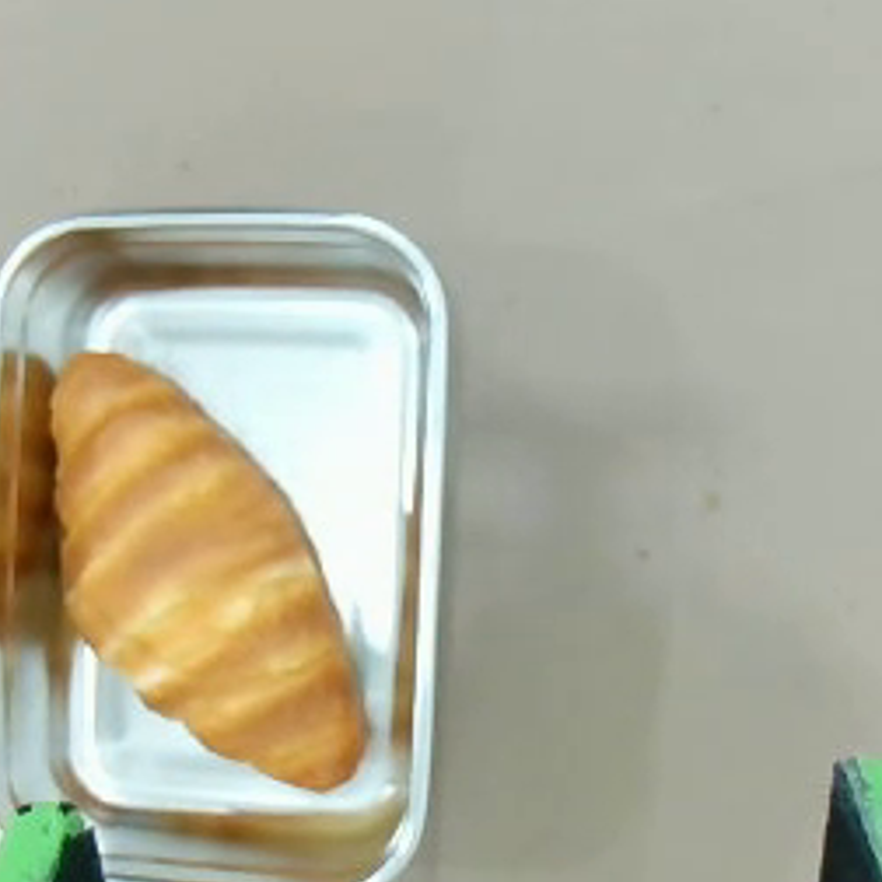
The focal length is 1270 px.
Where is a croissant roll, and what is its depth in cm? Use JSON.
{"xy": [187, 561], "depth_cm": 34.8}
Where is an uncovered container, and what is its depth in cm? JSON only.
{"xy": [295, 320], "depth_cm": 38.5}
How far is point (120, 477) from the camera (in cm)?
35.4
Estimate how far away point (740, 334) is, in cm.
38.1
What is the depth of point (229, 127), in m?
0.388
